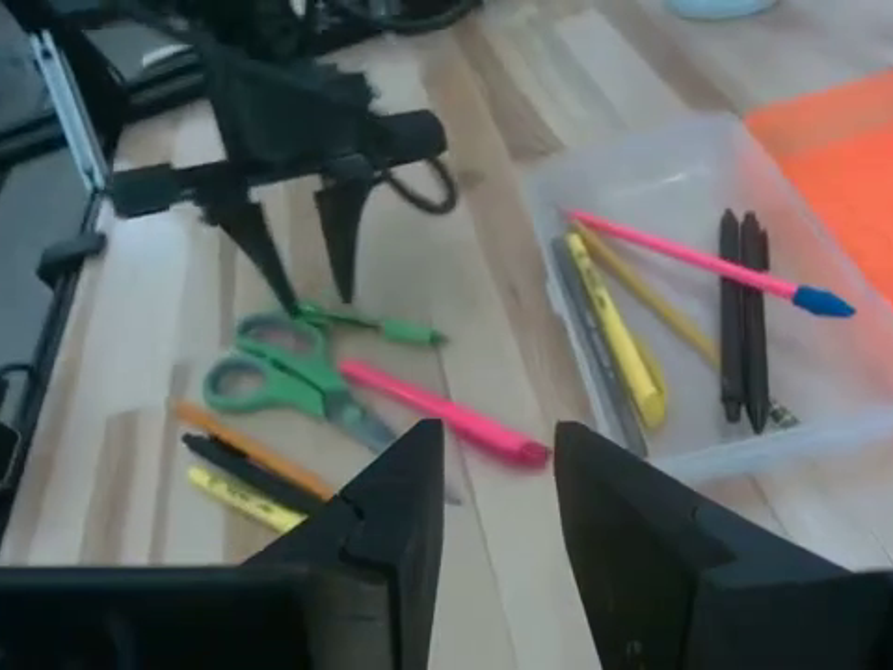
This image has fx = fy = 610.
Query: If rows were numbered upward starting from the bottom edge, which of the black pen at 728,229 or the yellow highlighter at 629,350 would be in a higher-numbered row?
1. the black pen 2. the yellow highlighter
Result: 1. the black pen
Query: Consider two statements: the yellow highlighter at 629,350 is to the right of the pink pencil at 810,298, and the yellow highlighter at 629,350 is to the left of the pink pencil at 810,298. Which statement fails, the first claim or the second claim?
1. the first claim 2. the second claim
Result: 1. the first claim
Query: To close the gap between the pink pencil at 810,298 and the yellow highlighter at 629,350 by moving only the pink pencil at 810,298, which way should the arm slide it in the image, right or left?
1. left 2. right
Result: 1. left
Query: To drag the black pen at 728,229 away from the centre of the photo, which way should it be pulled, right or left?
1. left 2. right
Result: 2. right
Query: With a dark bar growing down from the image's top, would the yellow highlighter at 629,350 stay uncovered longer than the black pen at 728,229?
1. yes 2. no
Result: 1. yes
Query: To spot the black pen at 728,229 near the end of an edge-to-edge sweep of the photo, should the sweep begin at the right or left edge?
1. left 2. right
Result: 1. left
